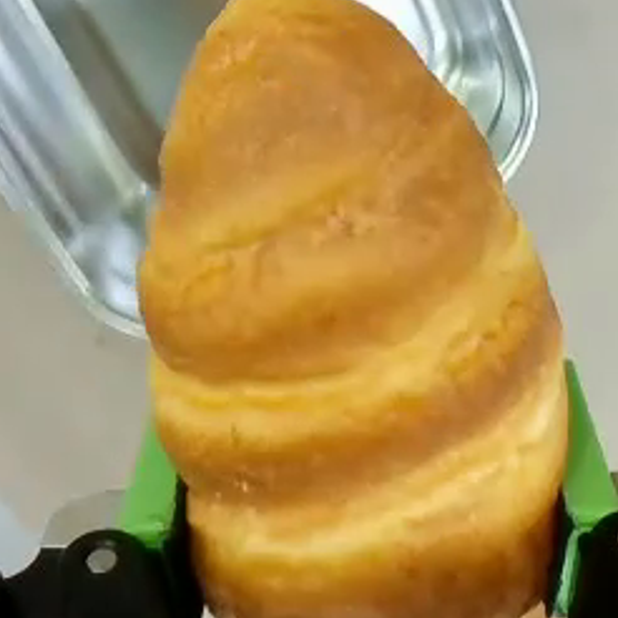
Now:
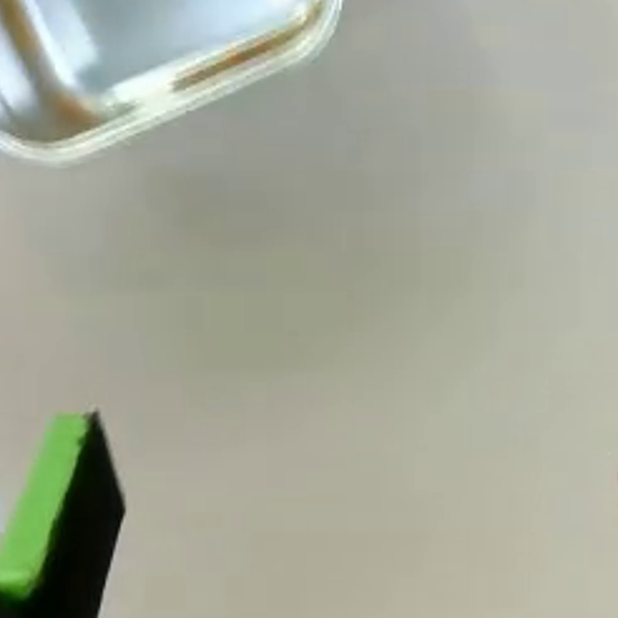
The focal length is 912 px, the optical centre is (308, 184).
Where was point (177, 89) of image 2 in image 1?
hidden
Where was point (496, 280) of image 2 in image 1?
[611, 324]
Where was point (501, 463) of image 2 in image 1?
hidden
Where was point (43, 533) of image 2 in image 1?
on the gripper
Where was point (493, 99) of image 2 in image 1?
out of view
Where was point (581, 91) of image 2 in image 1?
out of view
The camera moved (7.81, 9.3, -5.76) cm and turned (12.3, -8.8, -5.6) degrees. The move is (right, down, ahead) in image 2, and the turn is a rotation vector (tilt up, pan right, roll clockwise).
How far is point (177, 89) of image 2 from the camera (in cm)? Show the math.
In image 1: hidden, so can't triangulate
Estimated depth ≈ 31.7 cm
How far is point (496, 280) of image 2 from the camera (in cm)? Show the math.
In image 1: (611, 324)
Lens distortion: too large to triangulate
Estimated depth ≈ 33.7 cm
